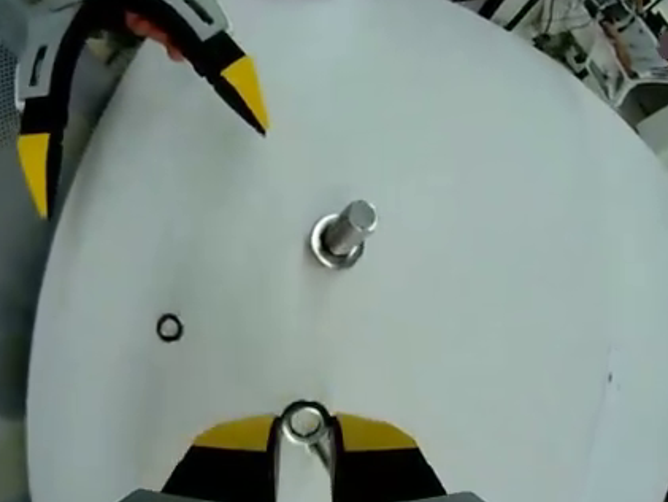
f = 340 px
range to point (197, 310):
0.206 metres
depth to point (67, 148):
0.205 metres
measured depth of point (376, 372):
0.227 metres
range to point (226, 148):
0.238 metres
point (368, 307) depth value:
0.236 metres
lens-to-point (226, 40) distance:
0.160 metres
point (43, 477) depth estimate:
0.141 metres
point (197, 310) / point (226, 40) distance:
0.171 metres
